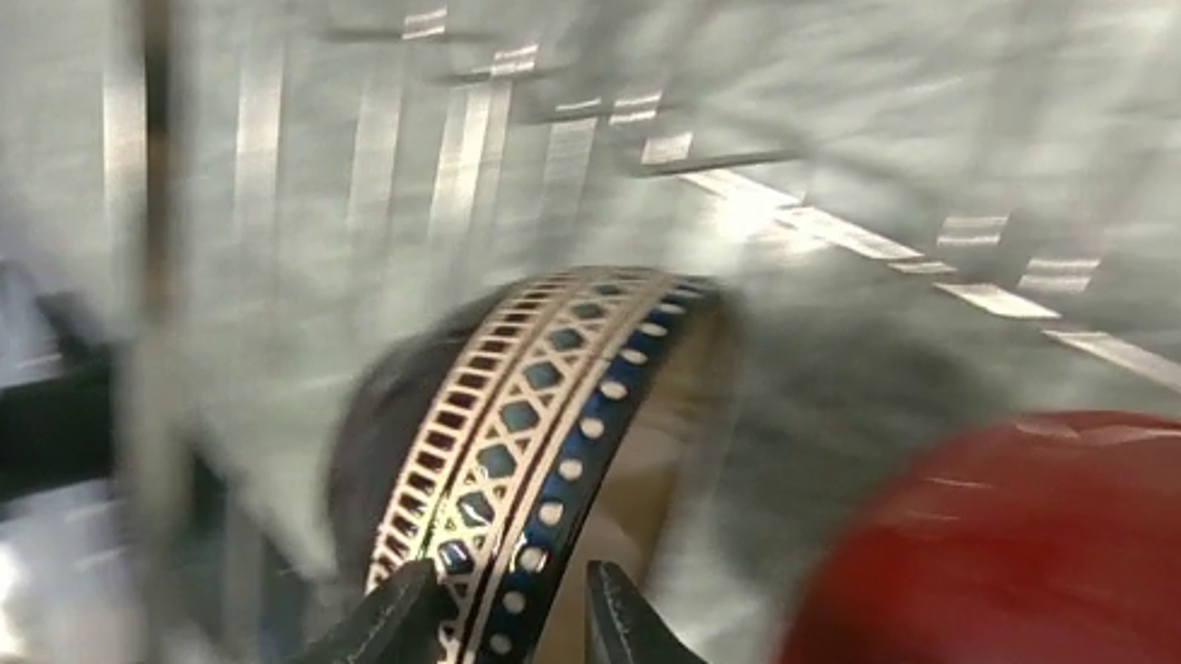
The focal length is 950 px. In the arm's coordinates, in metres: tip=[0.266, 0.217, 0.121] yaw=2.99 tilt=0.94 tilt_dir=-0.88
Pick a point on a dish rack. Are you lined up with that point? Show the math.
Dish rack: pixel (972, 136)
Where the gripper would land if lowered straight down: (508, 581)
Error right in the picture ≈ 0.018 m
Error up in the picture ≈ 0.067 m
Picture right, in the arm's axes = (cos(yaw), sin(yaw)) = (cos(2.99), sin(2.99)) = (-0.989, 0.151)
Picture up, in the arm's axes = (-sin(yaw), cos(yaw)) = (-0.151, -0.989)
Move = error right * picture right + error up * picture up = 0.018 * (-0.989, 0.151) + 0.067 * (-0.151, -0.989) = (-0.028, -0.064) m
New position = tip + move = (0.266, 0.217) + (-0.028, -0.064) = (0.238, 0.153) m
Length of the move = sqrt((-0.028)^2 + (-0.064)^2) = 0.070 m
Lined up (within 0.02 m)? 0.070 >= 0.02, so no
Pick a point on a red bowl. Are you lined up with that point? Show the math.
Red bowl: pixel (1068, 575)
Where the gripper would land if lowered straight down: (508, 581)
Error right in the picture ≈ 0.068 m
Error up in the picture ≈ 0.010 m
Picture right, in the arm's axes = (cos(yaw), sin(yaw)) = (cos(2.99), sin(2.99)) = (-0.989, 0.151)
Picture up, in the arm's axes = (-sin(yaw), cos(yaw)) = (-0.151, -0.989)
Move = error right * picture right + error up * picture up = 0.068 * (-0.989, 0.151) + 0.010 * (-0.151, -0.989) = (-0.069, 0.000) m
New position = tip + move = (0.266, 0.217) + (-0.069, 0.000) = (0.197, 0.217) m
Length of the move = sqrt((-0.069)^2 + 0.000^2) = 0.069 m
Lined up (within 0.02 m)? 0.069 >= 0.02, so no
